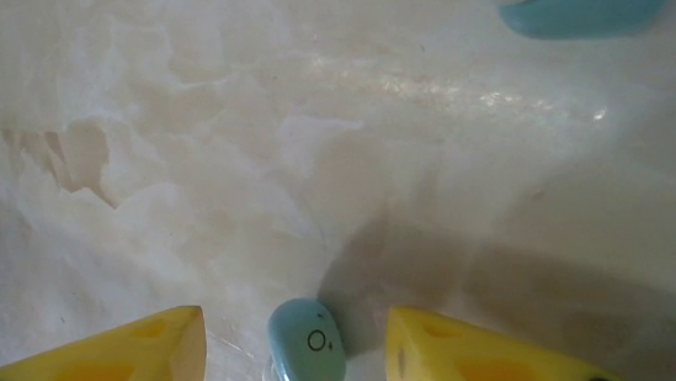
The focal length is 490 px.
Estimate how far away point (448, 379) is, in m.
0.064
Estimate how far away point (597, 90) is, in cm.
7.3
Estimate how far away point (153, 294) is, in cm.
15.0
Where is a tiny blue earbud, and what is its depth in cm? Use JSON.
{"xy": [307, 349], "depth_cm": 9.9}
